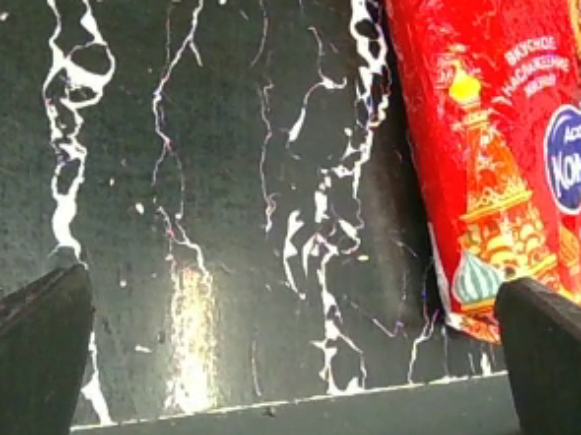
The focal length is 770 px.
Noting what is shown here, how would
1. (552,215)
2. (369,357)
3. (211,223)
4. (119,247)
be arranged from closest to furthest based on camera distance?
(119,247)
(211,223)
(369,357)
(552,215)

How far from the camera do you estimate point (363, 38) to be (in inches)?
15.30

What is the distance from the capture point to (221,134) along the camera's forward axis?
0.329 m

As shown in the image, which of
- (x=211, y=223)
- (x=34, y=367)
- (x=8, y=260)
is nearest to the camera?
(x=34, y=367)

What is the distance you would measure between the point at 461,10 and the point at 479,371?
0.632ft

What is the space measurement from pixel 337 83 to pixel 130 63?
0.111m

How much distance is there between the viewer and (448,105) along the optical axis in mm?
375

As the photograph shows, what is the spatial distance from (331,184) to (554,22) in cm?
16.4

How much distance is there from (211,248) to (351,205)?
0.083m

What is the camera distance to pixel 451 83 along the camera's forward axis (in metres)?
0.374

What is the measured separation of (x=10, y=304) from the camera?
0.122 meters

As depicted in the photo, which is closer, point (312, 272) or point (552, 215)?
point (312, 272)

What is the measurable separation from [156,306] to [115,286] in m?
0.019

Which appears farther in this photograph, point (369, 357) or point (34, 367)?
point (369, 357)

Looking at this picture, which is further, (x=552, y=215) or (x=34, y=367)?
(x=552, y=215)

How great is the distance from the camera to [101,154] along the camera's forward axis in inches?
11.54

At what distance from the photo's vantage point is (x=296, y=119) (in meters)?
0.356

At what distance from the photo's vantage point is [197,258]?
316 millimetres

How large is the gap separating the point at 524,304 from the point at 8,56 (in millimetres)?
211

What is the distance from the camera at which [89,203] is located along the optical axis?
28.8 centimetres

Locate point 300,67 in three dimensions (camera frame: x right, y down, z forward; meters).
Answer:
(0.005, -0.070, 0.360)

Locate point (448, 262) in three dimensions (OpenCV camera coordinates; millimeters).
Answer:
(79, 23, 385)

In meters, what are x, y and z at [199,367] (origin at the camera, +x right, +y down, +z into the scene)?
(-0.036, 0.060, 0.311)
